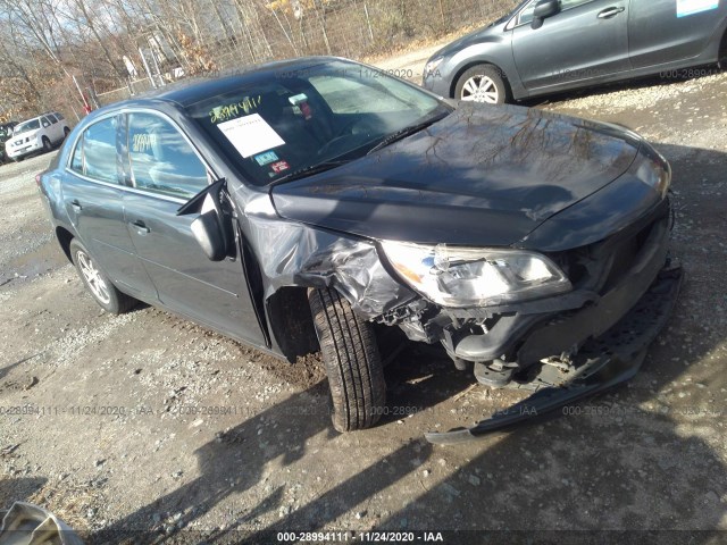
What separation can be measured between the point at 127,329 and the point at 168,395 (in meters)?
1.26

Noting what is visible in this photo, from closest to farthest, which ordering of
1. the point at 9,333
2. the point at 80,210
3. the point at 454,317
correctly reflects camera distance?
the point at 454,317
the point at 80,210
the point at 9,333

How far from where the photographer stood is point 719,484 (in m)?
2.03

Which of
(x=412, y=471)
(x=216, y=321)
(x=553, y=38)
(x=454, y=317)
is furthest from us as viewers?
(x=553, y=38)

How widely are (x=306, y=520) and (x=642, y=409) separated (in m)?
1.58

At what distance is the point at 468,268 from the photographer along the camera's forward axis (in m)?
2.07

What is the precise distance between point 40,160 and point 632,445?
22.3 meters

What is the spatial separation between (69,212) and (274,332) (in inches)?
95.5

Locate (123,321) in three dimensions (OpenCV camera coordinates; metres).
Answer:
(-2.07, 0.43, 4.67)

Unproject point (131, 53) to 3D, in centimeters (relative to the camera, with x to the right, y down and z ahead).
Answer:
(-1220, -1148, 2842)

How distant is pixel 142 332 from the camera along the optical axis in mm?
4406

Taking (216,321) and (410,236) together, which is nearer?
(410,236)

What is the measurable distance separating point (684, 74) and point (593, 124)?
430cm

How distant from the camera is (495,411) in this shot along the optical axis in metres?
2.63

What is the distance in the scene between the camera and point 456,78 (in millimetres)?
6785

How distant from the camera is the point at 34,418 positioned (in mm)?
3723

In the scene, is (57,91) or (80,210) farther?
(57,91)

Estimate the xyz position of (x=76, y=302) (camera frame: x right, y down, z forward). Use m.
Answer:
(-2.85, 0.30, 5.38)

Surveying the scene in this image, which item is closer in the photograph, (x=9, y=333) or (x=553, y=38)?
(x=9, y=333)

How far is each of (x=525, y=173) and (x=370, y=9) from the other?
625 inches

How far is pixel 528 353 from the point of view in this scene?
2146 millimetres

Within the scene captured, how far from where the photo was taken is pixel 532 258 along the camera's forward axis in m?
2.01

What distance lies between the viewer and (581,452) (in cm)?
231
